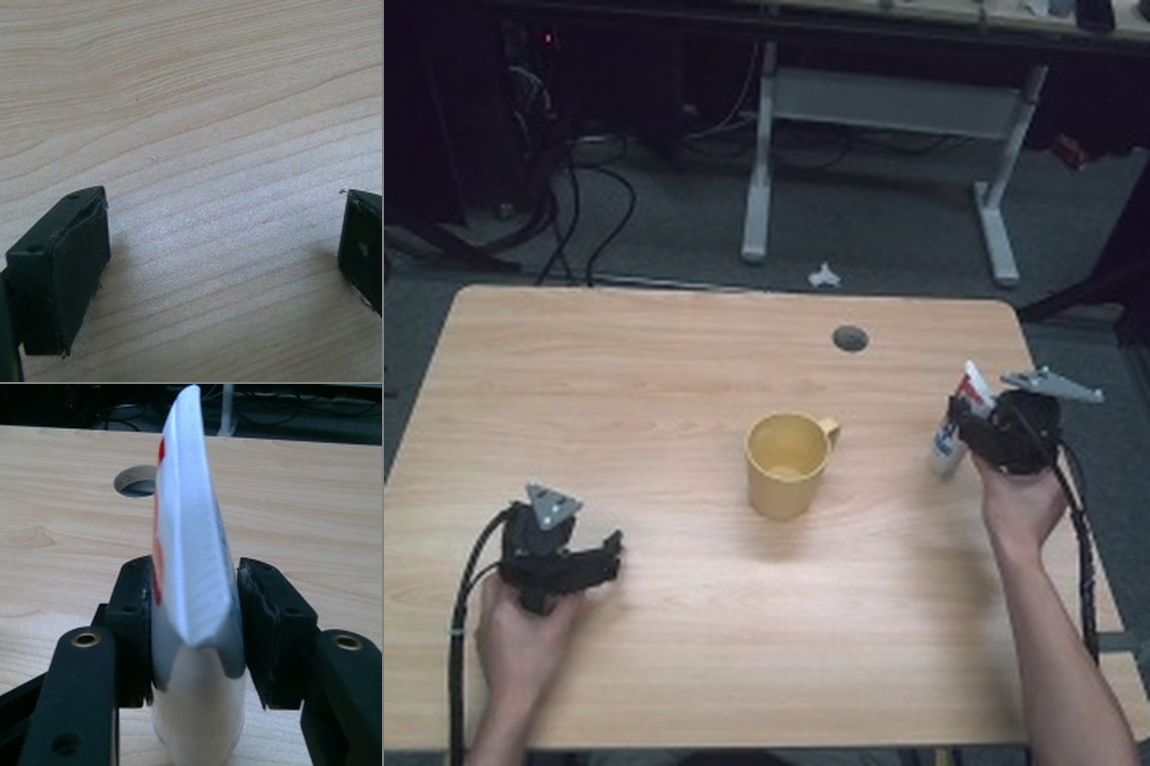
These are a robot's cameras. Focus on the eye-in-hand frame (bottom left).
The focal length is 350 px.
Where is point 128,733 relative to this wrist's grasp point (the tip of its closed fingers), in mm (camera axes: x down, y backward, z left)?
(74, -60, 33)

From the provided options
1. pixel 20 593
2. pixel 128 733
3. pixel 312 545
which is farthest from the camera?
pixel 312 545

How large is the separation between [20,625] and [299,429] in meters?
1.626

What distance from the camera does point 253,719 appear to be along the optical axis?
0.581 ft

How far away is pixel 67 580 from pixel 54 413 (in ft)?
4.715

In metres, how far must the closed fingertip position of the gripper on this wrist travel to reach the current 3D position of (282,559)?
0.147

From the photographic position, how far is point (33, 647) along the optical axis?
205 millimetres

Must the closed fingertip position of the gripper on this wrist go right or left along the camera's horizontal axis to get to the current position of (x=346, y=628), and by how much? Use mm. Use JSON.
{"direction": "right", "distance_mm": 90}

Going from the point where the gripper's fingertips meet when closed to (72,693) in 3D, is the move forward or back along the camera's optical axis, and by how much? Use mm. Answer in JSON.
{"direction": "back", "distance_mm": 58}

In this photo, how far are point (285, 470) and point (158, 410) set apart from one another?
4.321ft

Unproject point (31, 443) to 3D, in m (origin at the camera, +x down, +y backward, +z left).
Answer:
(-0.142, -0.362, 0.173)

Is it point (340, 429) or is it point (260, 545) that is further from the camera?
point (340, 429)

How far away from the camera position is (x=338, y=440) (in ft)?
4.923

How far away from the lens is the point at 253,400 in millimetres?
1755

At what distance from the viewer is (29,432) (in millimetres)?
379

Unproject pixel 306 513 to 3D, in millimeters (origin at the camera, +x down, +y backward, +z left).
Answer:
(-48, -275, -89)

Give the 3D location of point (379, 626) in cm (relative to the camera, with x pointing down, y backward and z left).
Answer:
(3.0, -21.0, -11.0)

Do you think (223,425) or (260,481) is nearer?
(260,481)

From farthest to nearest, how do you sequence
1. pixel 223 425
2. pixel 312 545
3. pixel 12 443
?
pixel 223 425
pixel 12 443
pixel 312 545

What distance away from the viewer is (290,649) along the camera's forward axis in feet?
0.251

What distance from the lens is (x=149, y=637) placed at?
0.259ft

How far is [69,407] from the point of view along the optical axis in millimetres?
1484

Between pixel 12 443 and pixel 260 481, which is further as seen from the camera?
pixel 12 443

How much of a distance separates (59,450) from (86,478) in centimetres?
6.6

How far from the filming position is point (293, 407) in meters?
1.700

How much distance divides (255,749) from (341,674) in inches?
4.93

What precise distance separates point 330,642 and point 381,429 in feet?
5.886
